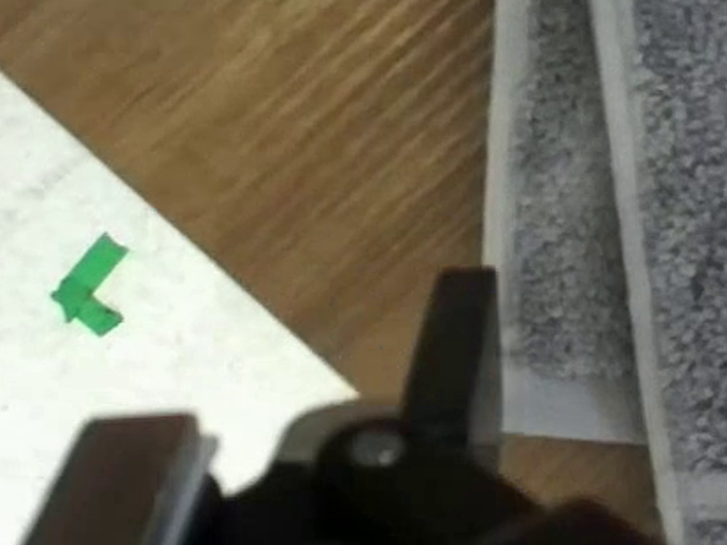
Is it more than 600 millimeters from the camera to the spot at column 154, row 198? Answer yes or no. no
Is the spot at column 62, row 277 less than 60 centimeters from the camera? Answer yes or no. no
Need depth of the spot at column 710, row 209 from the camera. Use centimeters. I'd say 21.2 centimeters.
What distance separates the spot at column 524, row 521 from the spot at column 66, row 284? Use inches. Around 39.1 inches, point to point.
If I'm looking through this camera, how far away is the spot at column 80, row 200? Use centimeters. It's about 103.9 centimeters away.
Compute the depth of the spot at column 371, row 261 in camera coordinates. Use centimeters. The spot at column 371, row 261 sits about 25.7 centimeters away.
